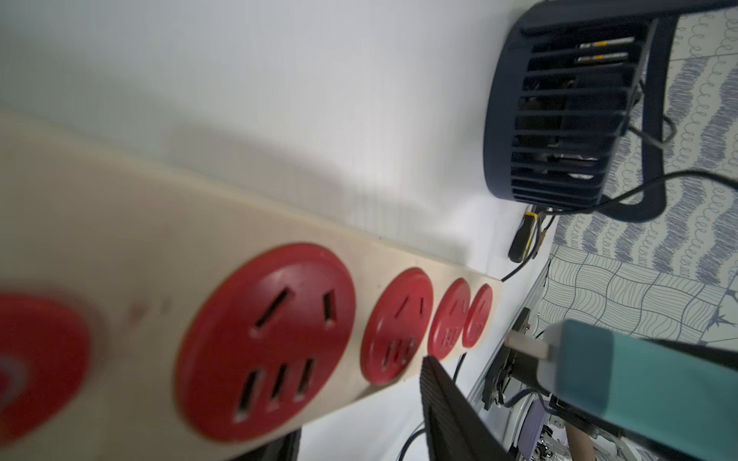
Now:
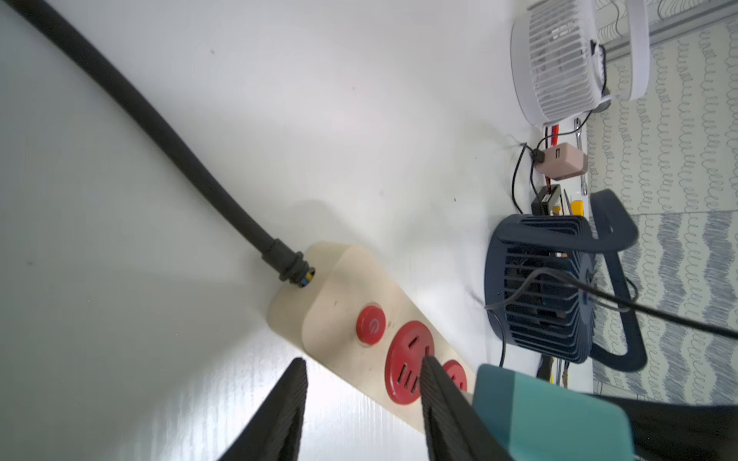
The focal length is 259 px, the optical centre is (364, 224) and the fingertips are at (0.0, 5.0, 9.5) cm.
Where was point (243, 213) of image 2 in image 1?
out of view
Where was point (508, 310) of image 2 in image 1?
[514, 147]
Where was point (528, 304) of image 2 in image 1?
[544, 130]
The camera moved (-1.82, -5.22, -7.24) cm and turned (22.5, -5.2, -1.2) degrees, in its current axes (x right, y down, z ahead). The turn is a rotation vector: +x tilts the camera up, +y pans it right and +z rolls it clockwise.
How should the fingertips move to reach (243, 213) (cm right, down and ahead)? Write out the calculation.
Match in image 1: out of view, so can't triangulate
Depth by eye ≈ 10.2 cm
Right of the camera = (x - centre x) · depth / focal length = (243 - 364) · 10.2 / 259 = -4.8 cm
Down from the camera = (y - centre y) · depth / focal length = (213 - 224) · 10.2 / 259 = -0.4 cm
From the fingertips = (right, down, depth) - fingertips = (-4.8, -0.4, 10.2) - (0.0, 5.0, 9.5) = (-4.8, -5.4, 0.7) cm
Would the fingertips close on that exact spot? no
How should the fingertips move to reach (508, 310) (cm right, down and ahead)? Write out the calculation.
Match in image 1: (514, 147)
Lens distortion: small, but non-square pixels can throw off triangulation
Depth by eye ≈ 23.5 cm
Right of the camera ≈ 13.1 cm
Down from the camera ≈ 7.3 cm
From the fingertips = (right, down, depth) - fingertips = (13.1, 7.3, 23.5) - (0.0, 5.0, 9.5) = (13.1, 2.3, 14.0) cm
Would the fingertips close on that exact spot? no
